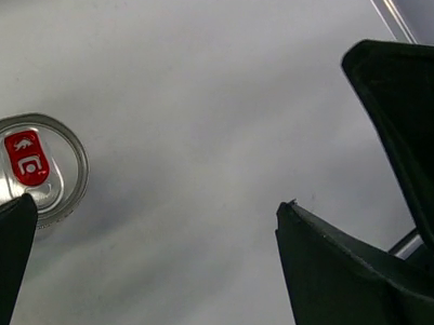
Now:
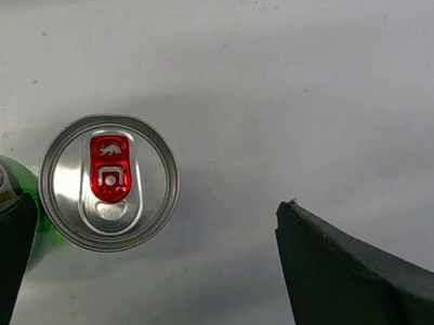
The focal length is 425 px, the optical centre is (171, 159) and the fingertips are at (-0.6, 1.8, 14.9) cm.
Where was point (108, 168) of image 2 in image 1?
[26, 159]
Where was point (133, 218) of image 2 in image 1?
[58, 194]
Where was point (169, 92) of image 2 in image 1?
[53, 96]
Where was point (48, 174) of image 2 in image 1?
out of view
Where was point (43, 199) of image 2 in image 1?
out of view
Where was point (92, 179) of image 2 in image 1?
[15, 171]
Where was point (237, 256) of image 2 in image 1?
[155, 221]
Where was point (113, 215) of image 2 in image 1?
[40, 195]
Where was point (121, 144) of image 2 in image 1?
[30, 137]
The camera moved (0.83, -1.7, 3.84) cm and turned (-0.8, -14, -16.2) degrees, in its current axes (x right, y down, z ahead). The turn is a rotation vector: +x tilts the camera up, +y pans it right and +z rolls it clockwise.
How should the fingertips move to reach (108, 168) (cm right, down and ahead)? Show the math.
Match in image 1: (26, 159)
Lens distortion: small
Without the rotation = (26, 159) rotated by (0.8, 14, 16.2) degrees = (140, 129)
Disparity in y = 129 - 168 = -39 px
Pixels from centre = 129 - 159 = -30 px
Depth = (focal length × move down - pixels from centre × move ahead) / disparity = (425 × (-1.7) - (-30) × 3.84) / (-39) = (-722.5 - (-115.2)) / (-39) = -607.3 / (-39) = 15.6 cm
Right of the camera = (x - centre x) × depth / focal length = (108 - 171) × 15.6 / 425 = -2.3 cm
Down from the camera = (y - centre y) × depth / focal length = (168 - 159) × 15.6 / 425 = 0.3 cm
From the fingertips = (right, down, depth) - fingertips = (-2.3, 0.3, 15.6) - (-0.6, 1.8, 14.9) = (-1.7, -1.5, 0.7) cm
Between the fingers? maybe
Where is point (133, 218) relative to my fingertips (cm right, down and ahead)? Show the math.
Match in image 1: (58, 194)
Lens distortion: small
Without the rotation = (58, 194) rotated by (0.8, 14, 16.2) degrees = (159, 170)
Disparity in y = 170 - 218 = -48 px
Pixels from centre = 170 - 159 = 11 px
Depth = (focal length × move down - pixels from centre × move ahead) / disparity = (425 × (-1.7) - 11 × 3.84) / (-48) = (-722.5 - 42.24) / (-48) = -764.74 / (-48) = 15.9 cm
Right of the camera = (x - centre x) × depth / focal length = (133 - 171) × 15.9 / 425 = -1.4 cm
Down from the camera = (y - centre y) × depth / focal length = (218 - 159) × 15.9 / 425 = 2.2 cm
From the fingertips = (right, down, depth) - fingertips = (-1.4, 2.2, 15.9) - (-0.6, 1.8, 14.9) = (-0.8, 0.4, 1.0) cm
Between the fingers? maybe
